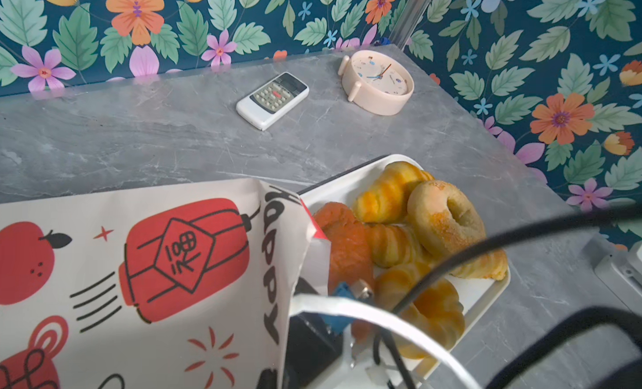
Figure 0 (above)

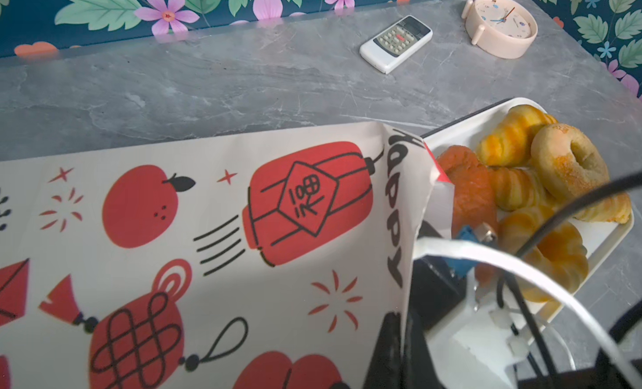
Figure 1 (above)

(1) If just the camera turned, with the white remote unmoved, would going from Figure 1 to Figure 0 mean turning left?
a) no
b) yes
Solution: a
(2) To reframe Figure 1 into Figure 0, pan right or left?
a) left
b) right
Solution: b
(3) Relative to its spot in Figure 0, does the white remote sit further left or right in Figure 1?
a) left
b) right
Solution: b
